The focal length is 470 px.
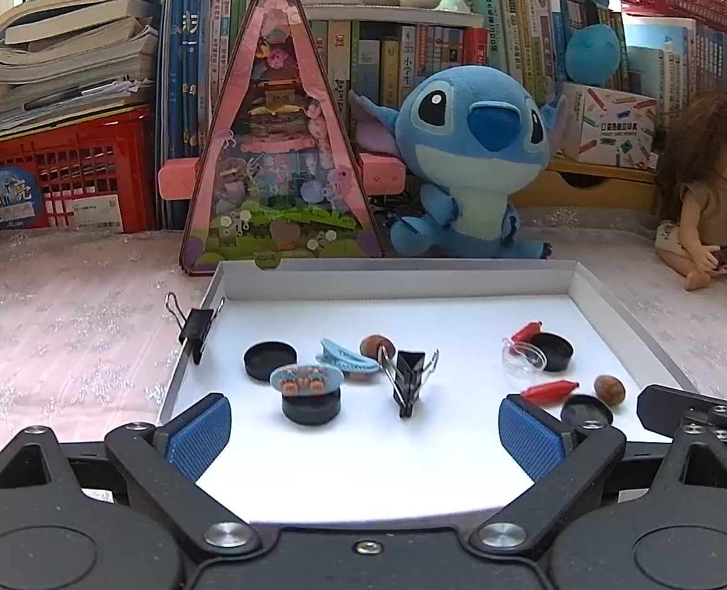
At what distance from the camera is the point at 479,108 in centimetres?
36.2

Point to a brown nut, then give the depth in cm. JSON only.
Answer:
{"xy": [375, 344], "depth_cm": 29.0}

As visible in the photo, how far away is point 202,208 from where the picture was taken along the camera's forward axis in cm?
38.2

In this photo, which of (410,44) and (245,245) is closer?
(245,245)

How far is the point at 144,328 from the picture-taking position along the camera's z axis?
31.8 centimetres

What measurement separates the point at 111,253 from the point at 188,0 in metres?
0.266

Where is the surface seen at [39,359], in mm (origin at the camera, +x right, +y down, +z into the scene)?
(-232, 47, 275)

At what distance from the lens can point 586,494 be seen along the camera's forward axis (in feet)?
0.229

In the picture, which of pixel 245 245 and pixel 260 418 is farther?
pixel 245 245

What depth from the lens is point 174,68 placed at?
411mm

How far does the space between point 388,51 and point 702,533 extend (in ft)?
1.724

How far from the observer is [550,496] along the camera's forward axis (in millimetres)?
67

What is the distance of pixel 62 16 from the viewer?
0.331 meters

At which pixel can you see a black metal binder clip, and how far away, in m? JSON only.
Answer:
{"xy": [407, 382], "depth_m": 0.249}

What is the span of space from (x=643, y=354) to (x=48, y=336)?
437mm

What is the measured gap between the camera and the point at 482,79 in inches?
14.62

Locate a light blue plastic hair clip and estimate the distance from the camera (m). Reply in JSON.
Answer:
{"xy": [345, 359], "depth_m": 0.282}

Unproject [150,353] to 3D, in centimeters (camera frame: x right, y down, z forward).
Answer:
(-14.6, 4.0, 29.5)

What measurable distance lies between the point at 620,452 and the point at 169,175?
0.419m

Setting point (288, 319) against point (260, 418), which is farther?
point (288, 319)

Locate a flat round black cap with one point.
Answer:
[269,360]
